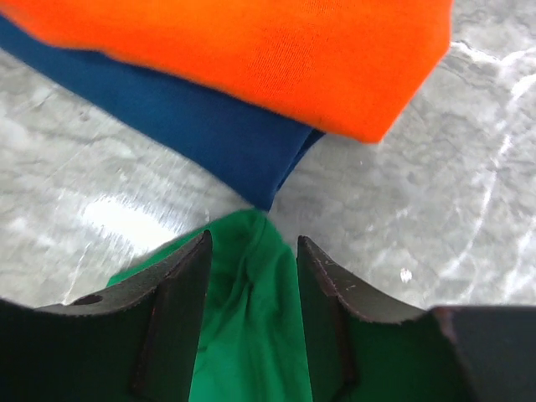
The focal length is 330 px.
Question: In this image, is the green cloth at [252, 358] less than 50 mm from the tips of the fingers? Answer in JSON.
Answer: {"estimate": false}

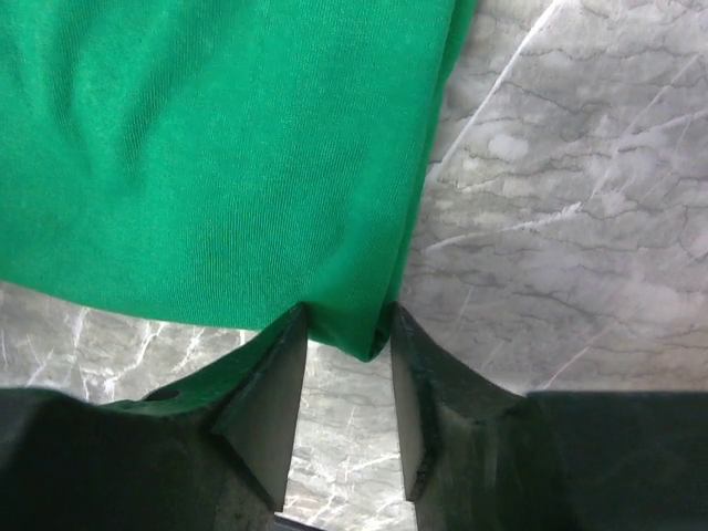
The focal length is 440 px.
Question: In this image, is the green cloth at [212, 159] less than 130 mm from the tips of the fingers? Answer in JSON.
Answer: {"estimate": true}

